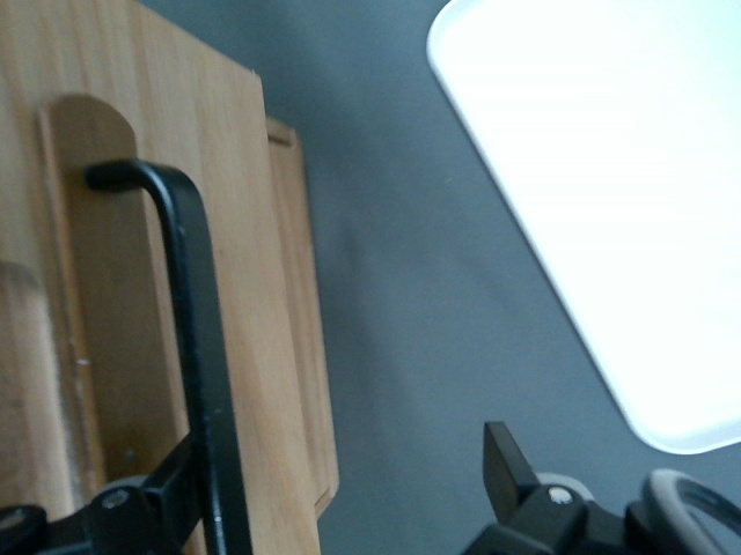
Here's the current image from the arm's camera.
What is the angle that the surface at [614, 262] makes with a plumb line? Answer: about 90°
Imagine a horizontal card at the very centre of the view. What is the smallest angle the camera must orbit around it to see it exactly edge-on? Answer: about 69°
